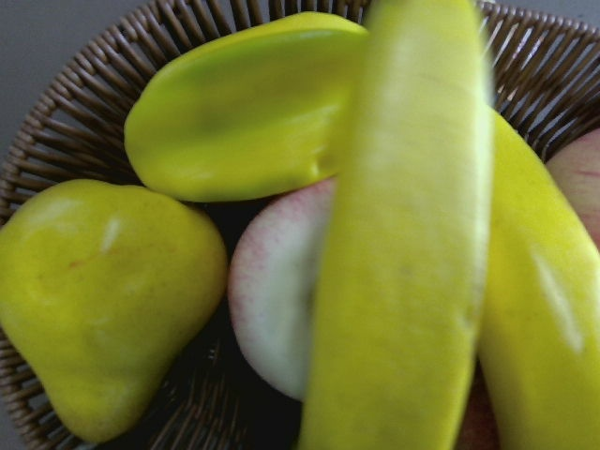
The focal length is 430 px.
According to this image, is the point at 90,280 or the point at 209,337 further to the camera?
the point at 209,337

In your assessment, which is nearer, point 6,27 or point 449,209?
point 449,209

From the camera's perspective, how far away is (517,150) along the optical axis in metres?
0.14

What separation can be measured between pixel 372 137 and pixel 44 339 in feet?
0.36

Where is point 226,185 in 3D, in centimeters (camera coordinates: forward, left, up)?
(13.9, 2.4, 1.2)

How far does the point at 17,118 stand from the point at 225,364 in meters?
0.15

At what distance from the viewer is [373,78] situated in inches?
4.84

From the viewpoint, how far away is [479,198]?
4.50 inches

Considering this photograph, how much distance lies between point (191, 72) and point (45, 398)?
13.2cm

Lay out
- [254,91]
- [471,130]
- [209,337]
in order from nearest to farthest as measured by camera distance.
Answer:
[471,130], [254,91], [209,337]

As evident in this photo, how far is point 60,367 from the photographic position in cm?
12.9

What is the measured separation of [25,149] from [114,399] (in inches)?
3.81

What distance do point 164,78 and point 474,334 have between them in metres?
0.12

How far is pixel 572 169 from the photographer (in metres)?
0.15

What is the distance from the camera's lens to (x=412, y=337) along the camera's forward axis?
0.353 feet

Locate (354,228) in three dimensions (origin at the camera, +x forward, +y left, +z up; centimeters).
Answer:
(11.7, -1.4, -0.1)

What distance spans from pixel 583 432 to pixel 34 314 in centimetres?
14.6

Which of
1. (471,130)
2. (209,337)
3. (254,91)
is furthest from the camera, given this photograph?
(209,337)

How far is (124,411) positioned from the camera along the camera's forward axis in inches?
5.62

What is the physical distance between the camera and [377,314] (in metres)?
0.11

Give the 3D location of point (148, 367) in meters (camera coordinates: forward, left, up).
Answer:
(0.136, 0.048, -0.045)

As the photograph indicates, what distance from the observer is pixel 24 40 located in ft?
0.67

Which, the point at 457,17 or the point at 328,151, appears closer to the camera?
the point at 457,17
